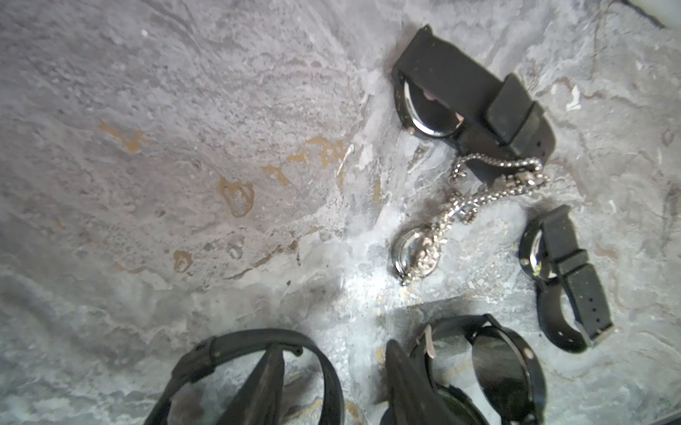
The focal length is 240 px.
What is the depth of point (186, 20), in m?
0.086
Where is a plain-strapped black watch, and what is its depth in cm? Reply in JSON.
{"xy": [554, 261], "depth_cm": 14.1}
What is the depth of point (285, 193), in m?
0.104
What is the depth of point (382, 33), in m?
0.106
